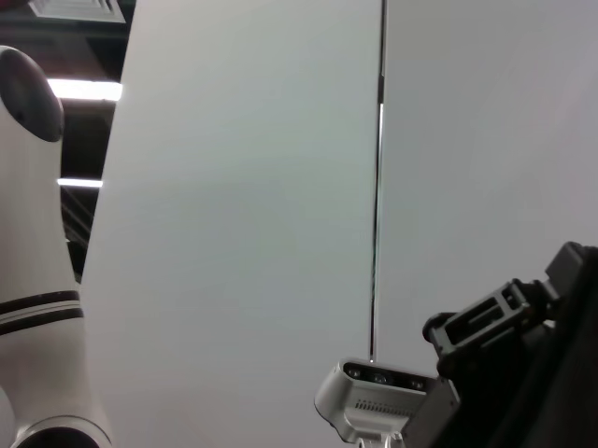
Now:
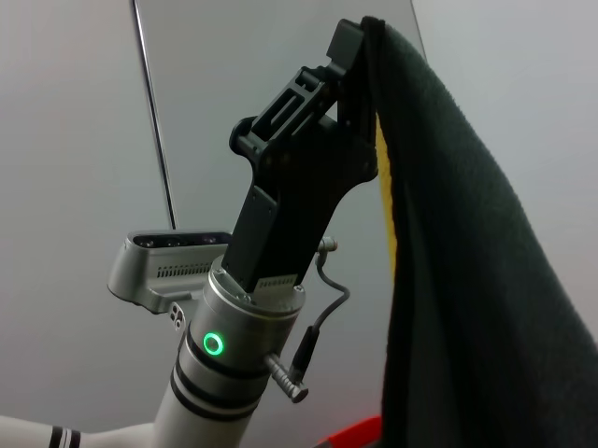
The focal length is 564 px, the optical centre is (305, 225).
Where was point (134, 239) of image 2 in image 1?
[344, 365]
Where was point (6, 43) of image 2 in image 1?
[258, 134]
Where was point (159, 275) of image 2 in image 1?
[357, 406]
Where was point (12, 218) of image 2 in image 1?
[230, 287]
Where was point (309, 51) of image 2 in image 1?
[535, 174]
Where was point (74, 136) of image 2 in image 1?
[295, 224]
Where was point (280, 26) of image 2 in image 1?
[509, 146]
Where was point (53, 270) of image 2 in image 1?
[253, 342]
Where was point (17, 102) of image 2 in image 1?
[256, 186]
